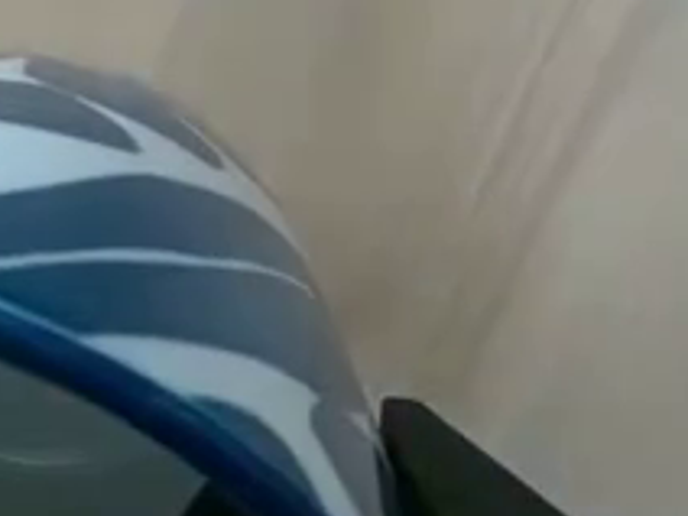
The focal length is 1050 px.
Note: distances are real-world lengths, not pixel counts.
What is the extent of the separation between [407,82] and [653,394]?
0.062 m

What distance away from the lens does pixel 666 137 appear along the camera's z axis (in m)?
0.166

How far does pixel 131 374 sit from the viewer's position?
64 mm

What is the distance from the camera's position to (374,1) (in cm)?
16.6

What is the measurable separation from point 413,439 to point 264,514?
0.105 feet

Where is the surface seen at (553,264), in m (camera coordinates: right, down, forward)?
(0.032, 0.001, 0.168)

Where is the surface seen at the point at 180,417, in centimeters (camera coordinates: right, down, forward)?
(-1.0, 1.0, 6.4)

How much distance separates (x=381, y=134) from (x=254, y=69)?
0.074ft

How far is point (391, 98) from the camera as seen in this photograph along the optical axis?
6.58 inches

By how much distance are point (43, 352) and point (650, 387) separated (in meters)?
0.126

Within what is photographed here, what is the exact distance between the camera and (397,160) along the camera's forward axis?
0.168 meters

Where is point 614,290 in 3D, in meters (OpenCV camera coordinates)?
(0.042, 0.005, 0.168)

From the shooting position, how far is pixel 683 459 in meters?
0.169

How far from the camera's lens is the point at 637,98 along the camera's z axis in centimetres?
16.5

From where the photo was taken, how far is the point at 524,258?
168 mm

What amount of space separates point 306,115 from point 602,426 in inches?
2.67

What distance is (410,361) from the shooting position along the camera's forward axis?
17.0cm
